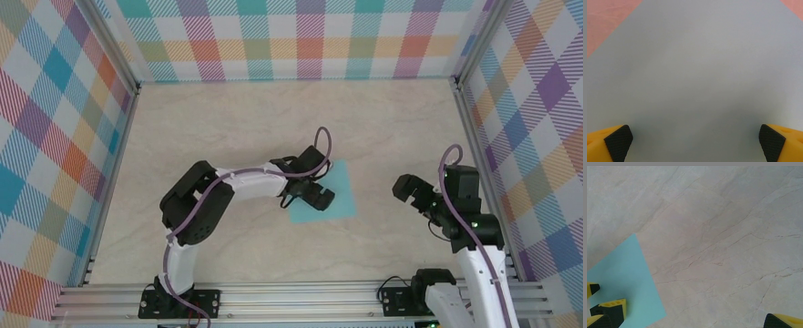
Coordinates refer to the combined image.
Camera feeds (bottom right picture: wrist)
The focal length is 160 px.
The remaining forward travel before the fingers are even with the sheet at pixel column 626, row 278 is 21.8 centimetres.
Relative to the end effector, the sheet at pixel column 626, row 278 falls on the left.
